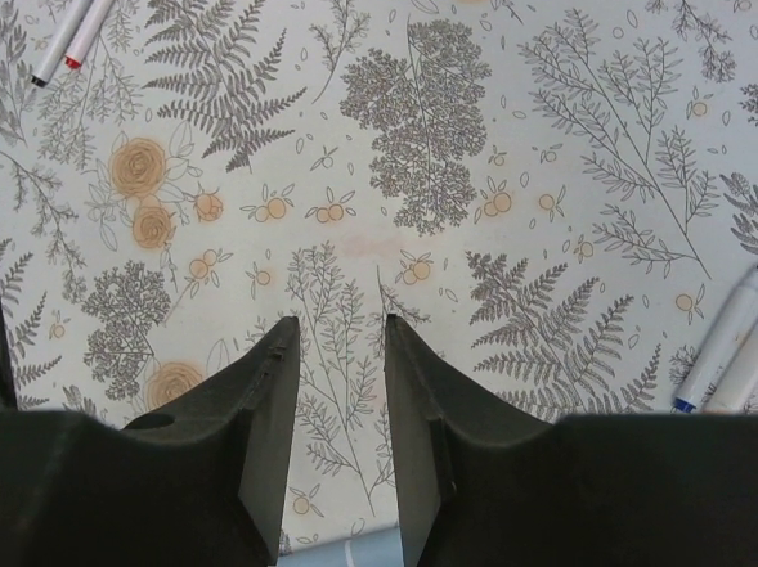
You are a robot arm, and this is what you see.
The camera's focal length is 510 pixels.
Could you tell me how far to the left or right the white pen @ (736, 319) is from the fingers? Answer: 0.203 meters right
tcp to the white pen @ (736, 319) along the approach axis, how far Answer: 0.064 meters
